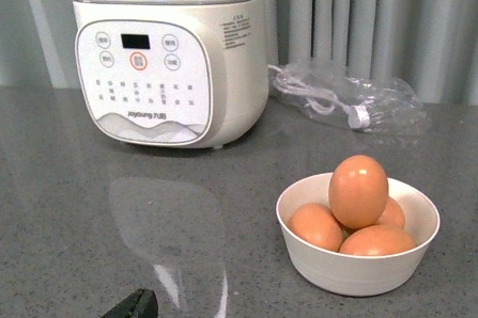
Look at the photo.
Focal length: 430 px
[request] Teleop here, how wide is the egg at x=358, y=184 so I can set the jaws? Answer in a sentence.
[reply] A gripper closing on the egg at x=358, y=184 needs an opening of about 4.1 centimeters.
